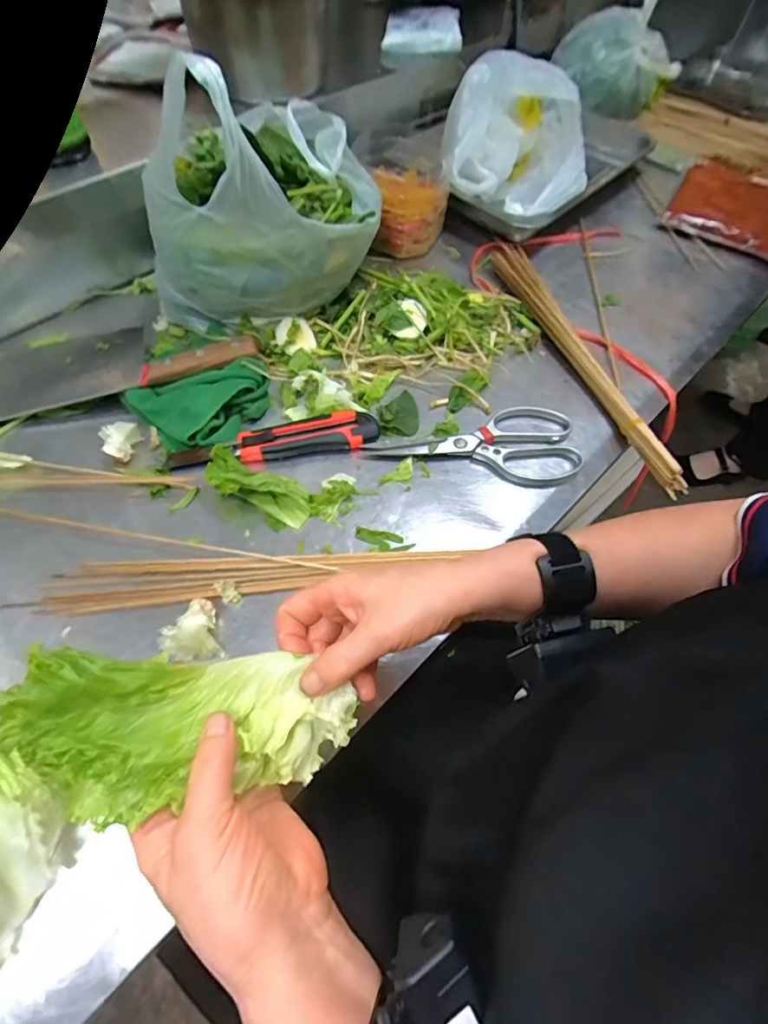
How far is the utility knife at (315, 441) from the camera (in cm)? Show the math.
Opposite edges: (233, 445), (379, 427)
Real span across the view ~ 15.2 cm
Apparent span = sqrt((379 - 233)**2 + (445 - 427)**2) = 147 px
Focal length ~ 490 px
Distance = focal length * real span / apparent span = 490 * 15.2 / 147 = 50.7 cm
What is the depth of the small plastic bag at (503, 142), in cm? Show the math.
Opposite edges: (513, 50), (513, 223)
Real span across the view ~ 26.3 cm
Apparent span = 223 - 50 = 173 px
Distance = focal length * real span / apparent span = 490 * 26.3 / 173 = 74.5 cm
